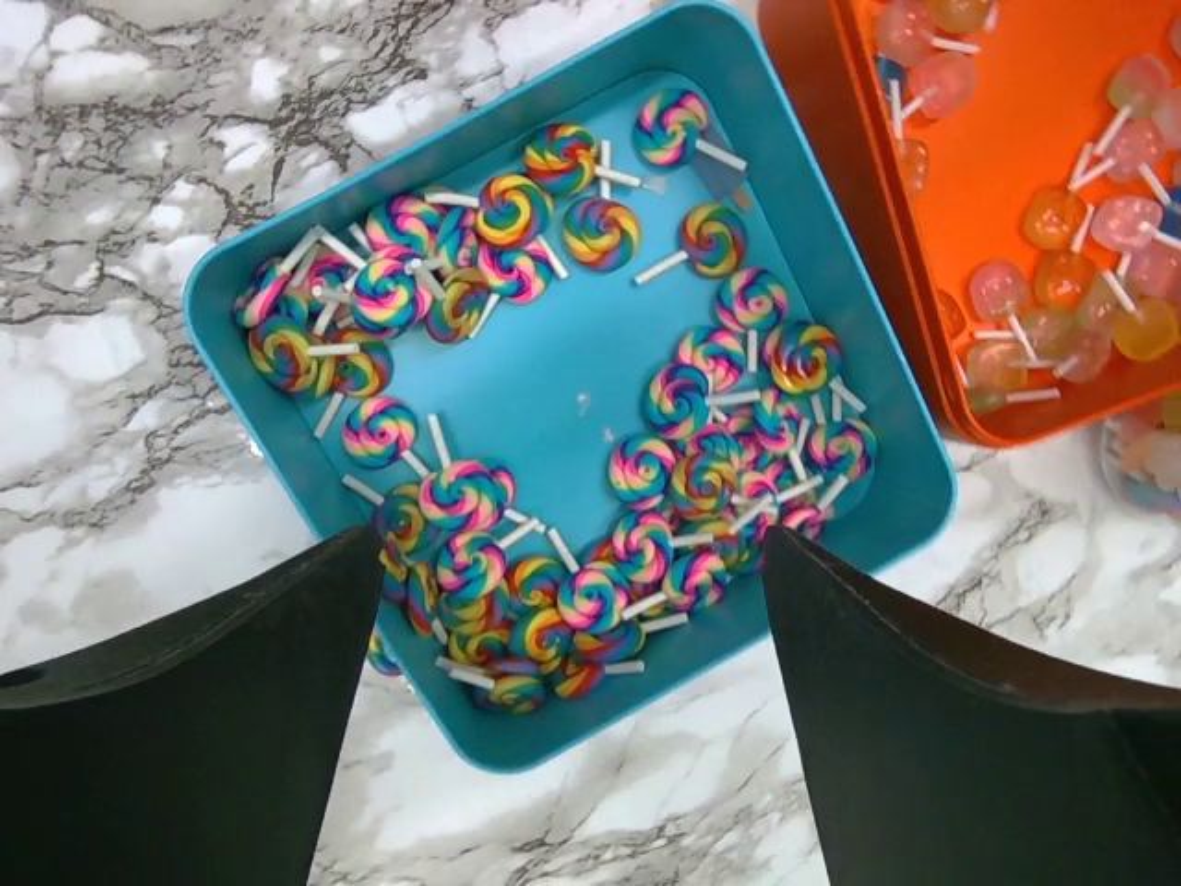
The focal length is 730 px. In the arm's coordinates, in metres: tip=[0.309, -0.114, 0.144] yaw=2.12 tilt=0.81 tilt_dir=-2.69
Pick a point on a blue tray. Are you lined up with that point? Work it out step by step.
Blue tray: at (536, 395)
Spot straight below the gripper: (546, 478)
Gap right in the image ≈ -0.004 m
Gap up in the image ≈ 0.030 m
Image right, in the arm's axes = (cos(yaw), sin(yaw)) = (cos(2.12), sin(2.12)) = (-0.522, 0.853)
Image up, in the arm's axes = (-sin(yaw), cos(yaw)) = (-0.853, -0.522)
Move = gap right × image right + gap up × image up = -0.004 × (-0.522, 0.853) + 0.030 × (-0.853, -0.522) = (-0.024, -0.019) m
Target = tip + move = (0.309, -0.114) + (-0.024, -0.019) = (0.285, -0.133) m
Distance to move = √((-0.024)² + (-0.019)²) = 0.031 m
Lined up (within 0.02 m)? 0.031 ≥ 0.02, so no
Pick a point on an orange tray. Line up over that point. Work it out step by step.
Orange tray: at (1047, 63)
Spot straight below the gripper: (546, 478)
Gap right in the image ≈ 0.191 m
Gap up in the image ≈ 0.154 m
Image right, in the arm's axes = (cos(yaw), sin(yaw)) = (cos(2.12), sin(2.12)) = (-0.522, 0.853)
Image up, in the arm's axes = (-sin(yaw), cos(yaw)) = (-0.853, -0.522)
Move = gap right × image right + gap up × image up = 0.191 × (-0.522, 0.853) + 0.154 × (-0.853, -0.522) = (-0.231, 0.083) m
Target = tip + move = (0.309, -0.114) + (-0.231, 0.083) = (0.078, -0.031) m
Distance to move = √((-0.231)² + 0.083²) = 0.245 m
Lined up already (within 0.02 m)? 0.245 ≥ 0.02, so no
